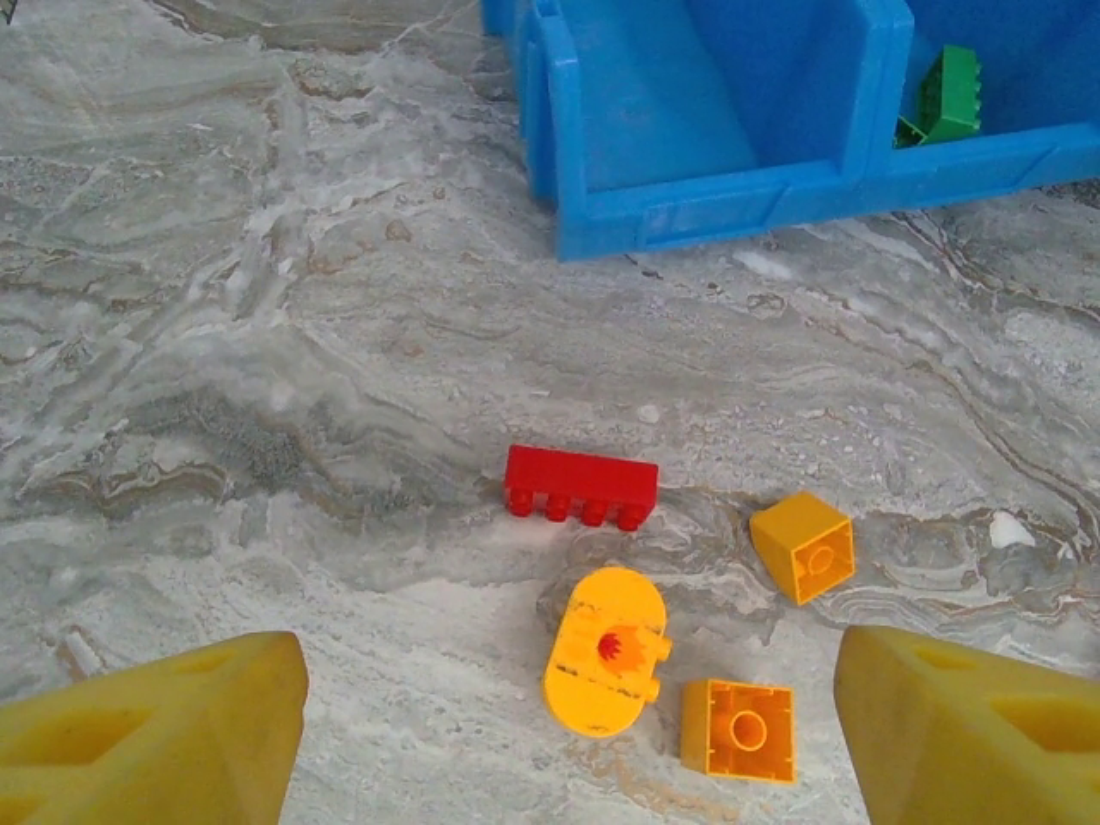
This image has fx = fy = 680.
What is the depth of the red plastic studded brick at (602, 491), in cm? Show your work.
Real size ≈ 6.2 cm
Edges: (506, 478), (654, 499)
Size in pixels = √((654 - 506)² + (499 - 478)²) = 149 px
Distance from the camera = focal length · real size / size in pixels = 680 · 6.2 / 149 = 28.3 cm
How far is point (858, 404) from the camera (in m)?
0.34
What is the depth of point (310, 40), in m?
0.42
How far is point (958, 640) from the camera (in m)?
0.30
